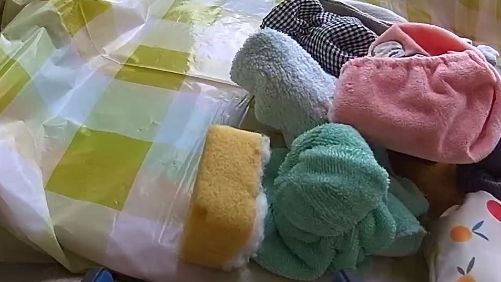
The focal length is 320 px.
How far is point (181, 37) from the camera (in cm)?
28.8
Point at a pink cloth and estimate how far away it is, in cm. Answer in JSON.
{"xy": [423, 105], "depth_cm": 14.3}
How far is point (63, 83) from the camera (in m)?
0.212
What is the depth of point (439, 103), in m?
0.139
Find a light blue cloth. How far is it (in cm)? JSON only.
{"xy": [279, 79], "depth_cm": 16.8}
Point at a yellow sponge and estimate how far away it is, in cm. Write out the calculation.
Position in the image: (221, 194)
Endpoints: (192, 191), (267, 206)
Apparent size = √((267 − 192)² + (206 − 191)²) = 76 px
Real size ≈ 3.1 cm
Distance = focal length × real size ÷ apparent size = 320 × 3.1 ÷ 76 = 13.1 cm
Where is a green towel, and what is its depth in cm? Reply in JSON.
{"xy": [329, 200], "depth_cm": 13.4}
